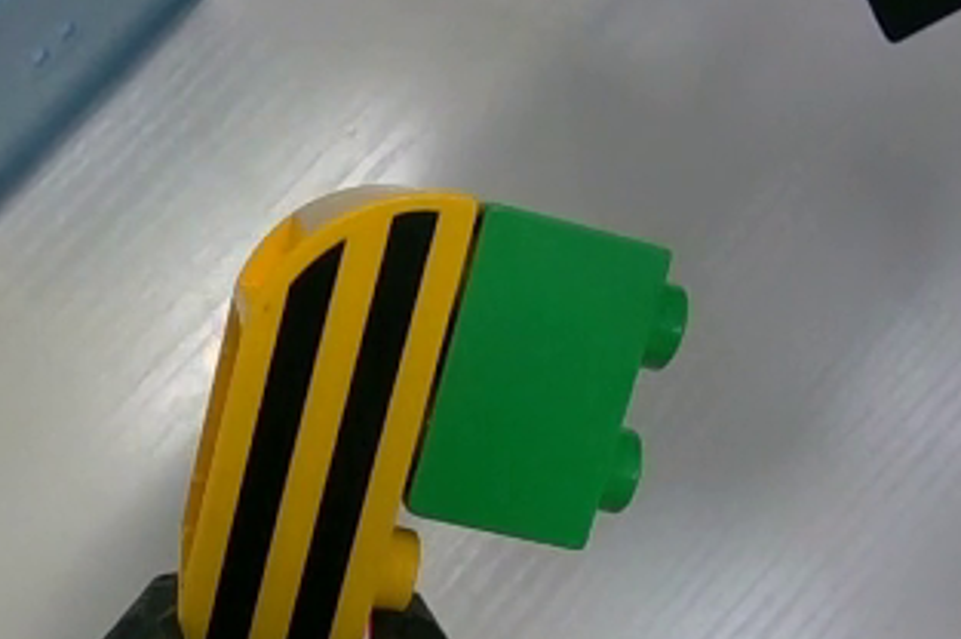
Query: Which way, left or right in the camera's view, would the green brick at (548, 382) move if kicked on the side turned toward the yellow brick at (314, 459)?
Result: Right
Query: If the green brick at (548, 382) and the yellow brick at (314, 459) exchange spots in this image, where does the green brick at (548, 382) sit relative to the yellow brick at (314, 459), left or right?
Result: Left
